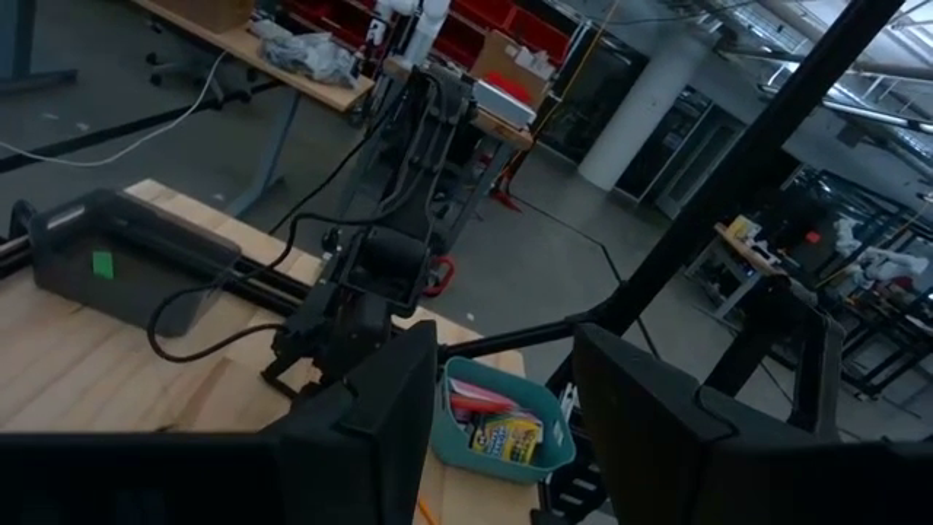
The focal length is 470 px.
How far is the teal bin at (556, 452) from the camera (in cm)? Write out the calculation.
True span ~ 15.5 cm
Edge pixels: (492, 474), (518, 377)
Span in pixels = sqrt((518 - 492)**2 + (474 - 377)**2) = 100 px
Distance = focal length * true span / span in pixels = 470 * 15.5 / 100 = 72.8 cm
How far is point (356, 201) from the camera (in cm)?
299.8
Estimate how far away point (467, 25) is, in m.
3.45
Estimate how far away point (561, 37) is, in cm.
350.9
